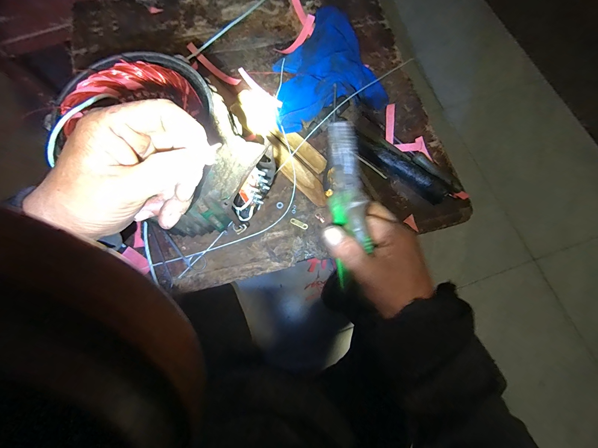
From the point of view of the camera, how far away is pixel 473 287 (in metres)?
1.053

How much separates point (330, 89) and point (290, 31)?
225 mm

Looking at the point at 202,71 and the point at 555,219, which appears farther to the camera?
the point at 555,219

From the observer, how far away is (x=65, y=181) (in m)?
0.178

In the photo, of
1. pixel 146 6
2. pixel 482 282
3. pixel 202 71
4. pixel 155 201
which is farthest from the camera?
pixel 482 282

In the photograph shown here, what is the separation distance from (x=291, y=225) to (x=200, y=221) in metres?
0.168

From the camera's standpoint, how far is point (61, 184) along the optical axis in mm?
178

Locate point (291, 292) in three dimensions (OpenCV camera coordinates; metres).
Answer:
(-0.029, 0.267, 1.027)

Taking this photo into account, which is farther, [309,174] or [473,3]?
[473,3]

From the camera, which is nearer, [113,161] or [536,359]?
[113,161]

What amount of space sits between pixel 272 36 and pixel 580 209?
4.277ft

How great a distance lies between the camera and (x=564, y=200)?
1.069 metres

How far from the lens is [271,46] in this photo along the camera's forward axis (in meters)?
0.610

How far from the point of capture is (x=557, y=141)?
3.656 feet

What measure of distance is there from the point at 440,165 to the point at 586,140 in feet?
3.487

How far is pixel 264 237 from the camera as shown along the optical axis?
0.486 meters

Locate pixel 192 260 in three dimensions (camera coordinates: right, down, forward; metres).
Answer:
(-0.190, 0.066, 0.470)

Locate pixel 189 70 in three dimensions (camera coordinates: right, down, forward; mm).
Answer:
(-124, -175, 300)

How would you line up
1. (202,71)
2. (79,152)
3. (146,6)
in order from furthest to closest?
1. (146,6)
2. (202,71)
3. (79,152)

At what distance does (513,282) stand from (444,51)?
1288 millimetres

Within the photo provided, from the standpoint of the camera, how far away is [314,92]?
52.3 centimetres

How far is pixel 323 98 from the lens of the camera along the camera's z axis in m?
0.526

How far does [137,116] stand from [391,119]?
48.4cm
